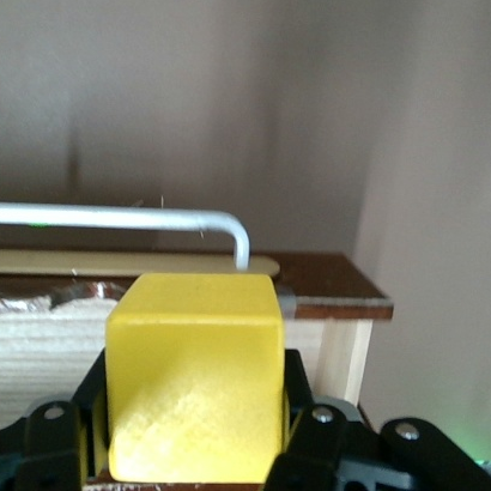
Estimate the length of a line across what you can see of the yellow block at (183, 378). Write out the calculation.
Real size ≈ 5.1 cm
Edge pixels: (107, 378), (284, 378)
Apparent size = 284 - 107 = 177 px
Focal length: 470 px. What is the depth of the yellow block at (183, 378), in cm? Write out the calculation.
Distance from the camera = focal length × real size / apparent size = 470 × 5.1 / 177 = 13.5 cm
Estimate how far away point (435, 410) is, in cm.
53.5
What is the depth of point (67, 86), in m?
0.38
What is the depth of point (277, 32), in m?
0.38
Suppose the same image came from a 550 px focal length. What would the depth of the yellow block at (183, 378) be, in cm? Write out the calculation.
Distance from the camera = focal length × real size / apparent size = 550 × 5.1 / 177 = 15.8 cm
